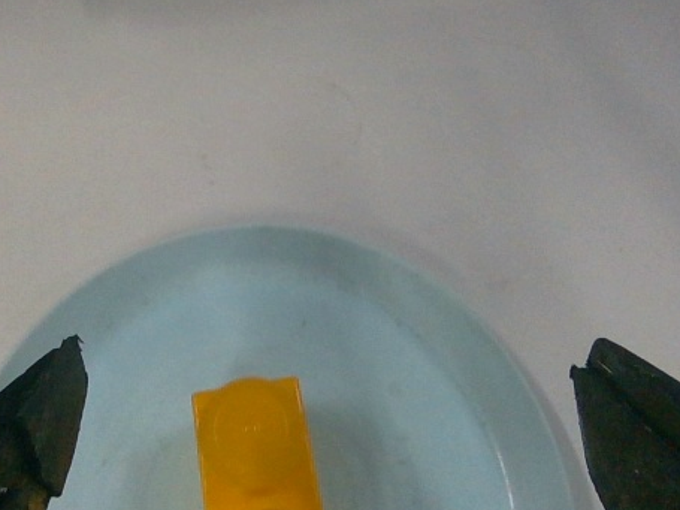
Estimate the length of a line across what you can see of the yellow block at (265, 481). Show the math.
Actual size ≈ 2.8 cm
Edges: (202, 488), (315, 476)
Apparent size = √((315 − 202)² + (488 − 476)²) = 114 px
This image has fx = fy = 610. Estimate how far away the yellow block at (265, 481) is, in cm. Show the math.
Depth = focal length × actual size ÷ apparent size = 610 × 2.8 ÷ 114 = 15.0 cm
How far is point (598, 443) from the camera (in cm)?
9.2
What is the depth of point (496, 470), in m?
0.19
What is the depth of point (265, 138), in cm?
26.3
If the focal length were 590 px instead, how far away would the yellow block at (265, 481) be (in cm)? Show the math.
Depth = focal length × actual size ÷ apparent size = 590 × 2.8 ÷ 114 = 14.5 cm
